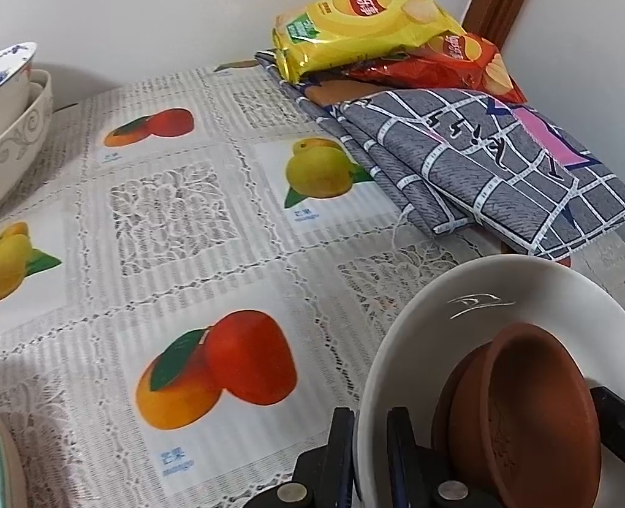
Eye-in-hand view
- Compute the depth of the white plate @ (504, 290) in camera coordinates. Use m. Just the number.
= 0.12
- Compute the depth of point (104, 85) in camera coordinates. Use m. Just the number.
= 0.36
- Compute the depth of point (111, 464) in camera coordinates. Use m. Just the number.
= 0.14
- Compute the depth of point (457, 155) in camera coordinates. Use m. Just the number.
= 0.23
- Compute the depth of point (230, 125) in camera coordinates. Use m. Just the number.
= 0.32
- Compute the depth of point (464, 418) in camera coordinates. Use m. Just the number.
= 0.08
